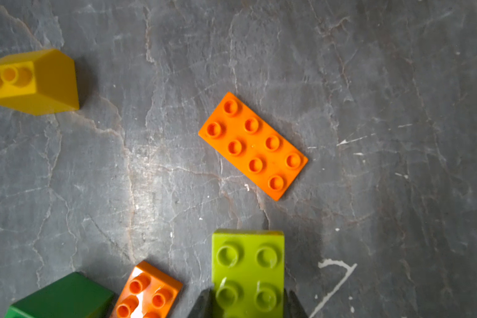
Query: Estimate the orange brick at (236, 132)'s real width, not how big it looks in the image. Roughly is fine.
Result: about 0.03 m
